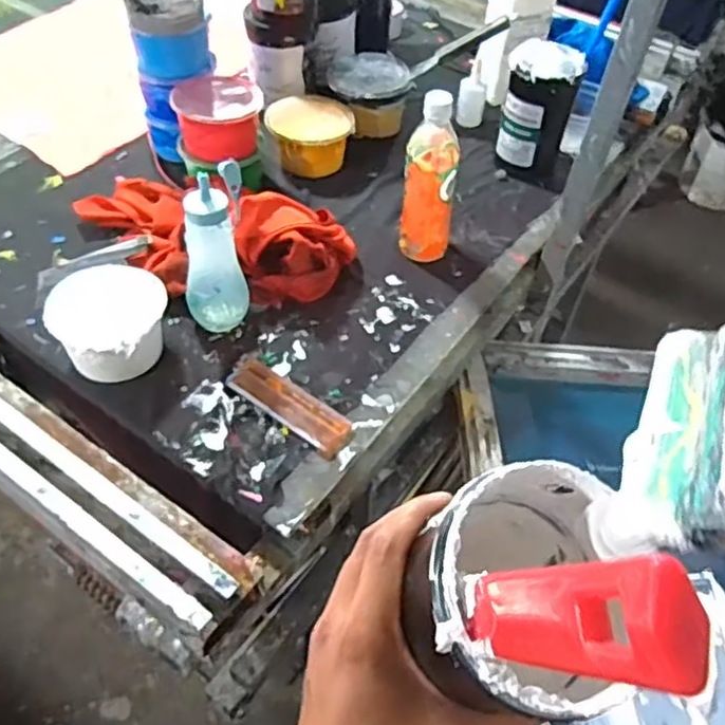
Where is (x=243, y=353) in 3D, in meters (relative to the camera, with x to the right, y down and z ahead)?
(-0.135, -0.010, 0.796)

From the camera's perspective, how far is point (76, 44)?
1.241 meters

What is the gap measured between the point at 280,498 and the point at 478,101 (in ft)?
2.540

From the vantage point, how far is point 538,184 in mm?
1073

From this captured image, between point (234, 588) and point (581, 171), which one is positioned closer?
point (234, 588)

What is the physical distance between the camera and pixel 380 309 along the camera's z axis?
0.861 metres

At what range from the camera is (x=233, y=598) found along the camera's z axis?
1.964 ft

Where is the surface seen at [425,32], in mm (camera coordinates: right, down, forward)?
(127, -665, 1404)

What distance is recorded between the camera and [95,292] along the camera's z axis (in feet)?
2.425

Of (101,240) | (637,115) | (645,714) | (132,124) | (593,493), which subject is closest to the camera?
(593,493)

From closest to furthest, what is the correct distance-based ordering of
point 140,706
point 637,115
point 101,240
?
1. point 101,240
2. point 637,115
3. point 140,706

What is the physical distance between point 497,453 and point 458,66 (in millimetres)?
768

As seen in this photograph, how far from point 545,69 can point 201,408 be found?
66.2 cm

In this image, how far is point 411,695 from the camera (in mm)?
317

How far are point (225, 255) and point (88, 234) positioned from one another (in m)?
0.285

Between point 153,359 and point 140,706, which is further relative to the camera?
point 140,706

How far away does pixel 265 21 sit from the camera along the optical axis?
1023 mm

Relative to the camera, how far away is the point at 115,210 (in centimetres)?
91.6

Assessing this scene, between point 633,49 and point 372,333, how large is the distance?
414 millimetres

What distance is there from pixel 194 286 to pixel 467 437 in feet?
1.211

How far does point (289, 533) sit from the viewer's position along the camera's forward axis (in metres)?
0.665

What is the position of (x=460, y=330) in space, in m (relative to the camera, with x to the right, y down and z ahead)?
(0.118, -0.039, 0.842)

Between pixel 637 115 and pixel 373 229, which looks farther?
pixel 637 115
